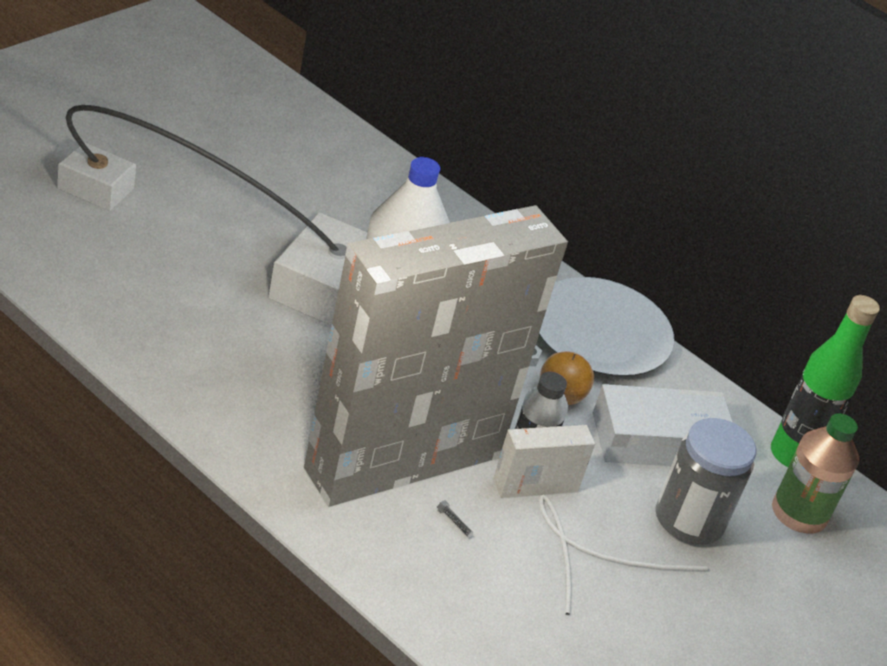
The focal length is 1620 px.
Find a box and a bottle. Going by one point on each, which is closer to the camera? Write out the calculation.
Box: at (430, 350), depth: about 160.7 cm
Bottle: at (826, 381), depth: about 179.3 cm
Compare the depths: 160.7 < 179.3
Answer: box
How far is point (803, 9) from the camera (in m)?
2.057
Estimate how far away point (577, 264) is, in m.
2.502
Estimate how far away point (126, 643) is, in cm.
225.1
